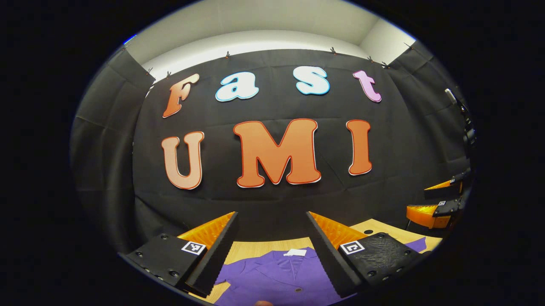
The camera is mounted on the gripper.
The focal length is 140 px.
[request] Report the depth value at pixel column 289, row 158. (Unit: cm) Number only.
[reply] 43.7
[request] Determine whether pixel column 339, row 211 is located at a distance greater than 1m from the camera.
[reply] no
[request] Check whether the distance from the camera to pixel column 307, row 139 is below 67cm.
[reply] yes
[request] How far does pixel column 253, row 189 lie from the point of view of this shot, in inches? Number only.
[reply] 17.6
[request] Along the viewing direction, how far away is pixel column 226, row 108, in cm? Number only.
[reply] 44.9
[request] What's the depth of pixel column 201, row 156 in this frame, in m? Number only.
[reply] 0.448
